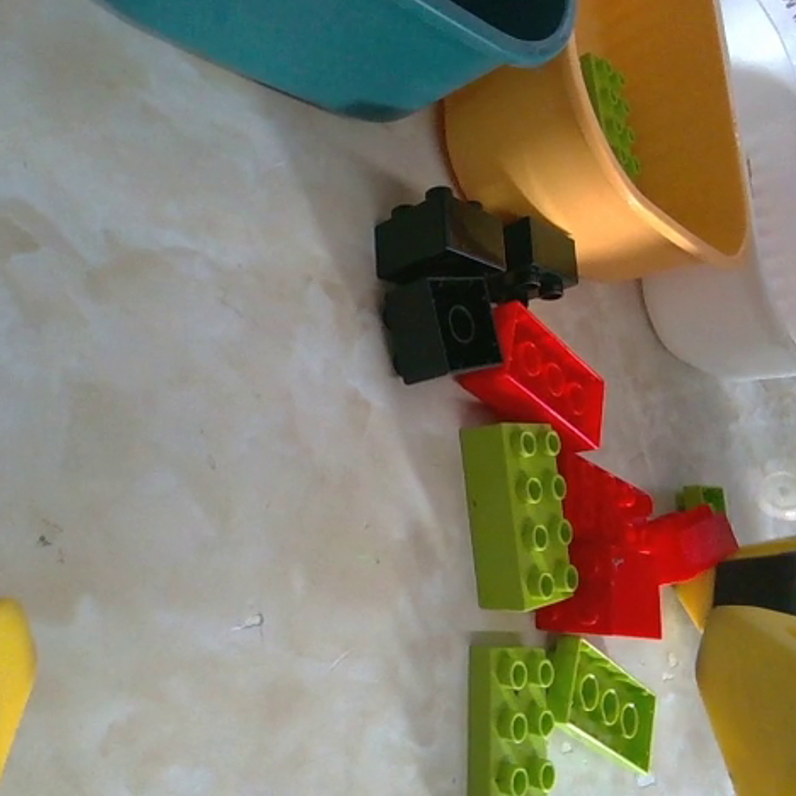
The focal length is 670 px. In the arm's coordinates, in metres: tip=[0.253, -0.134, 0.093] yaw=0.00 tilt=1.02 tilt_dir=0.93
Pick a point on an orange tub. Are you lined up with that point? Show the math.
Orange tub: at (558, 169)
Where the gripper would land if it went straight down: (113, 620)
Offset right in the image ≈ 0.118 m
Offset up in the image ≈ 0.148 m
Image right, in the arm's axes = (cos(yaw), sin(yaw)) = (cos(0.00), sin(0.00)) = (1.000, 0.000)
Image up, in the arm's axes = (-sin(yaw), cos(yaw)) = (0.000, 1.000)
Move = offset right × image right + offset up × image up = 0.118 × (1.000, 0.000) + 0.148 × (0.000, 1.000) = (0.118, 0.148) m
New position = tip + move = (0.253, -0.134) + (0.118, 0.148) = (0.371, 0.014) m
Length of the move = √(0.118² + 0.148²) = 0.189 m
Lined up (within 0.02 m)? 0.189 ≥ 0.02, so no
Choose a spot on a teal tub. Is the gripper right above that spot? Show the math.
Teal tub: at (339, 31)
Where the gripper would land if it went straight down: (113, 620)
Offset right in the image ≈ 0.021 m
Offset up in the image ≈ 0.145 m
Image right, in the arm's axes = (cos(yaw), sin(yaw)) = (cos(0.00), sin(0.00)) = (1.000, 0.000)
Image up, in the arm's axes = (-sin(yaw), cos(yaw)) = (0.000, 1.000)
Move = offset right × image right + offset up × image up = 0.021 × (1.000, 0.000) + 0.145 × (0.000, 1.000) = (0.021, 0.145) m
New position = tip + move = (0.253, -0.134) + (0.021, 0.145) = (0.274, 0.011) m
Length of the move = √(0.021² + 0.145²) = 0.147 m
Lined up (within 0.02 m)? 0.147 ≥ 0.02, so no
